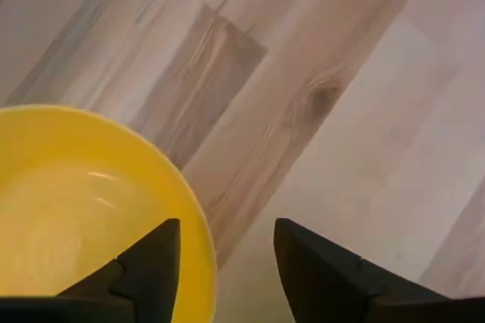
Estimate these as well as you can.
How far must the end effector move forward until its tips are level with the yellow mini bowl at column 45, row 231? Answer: 0.031 meters along the approach axis.
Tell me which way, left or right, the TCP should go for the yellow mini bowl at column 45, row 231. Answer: Left, judging by the image.
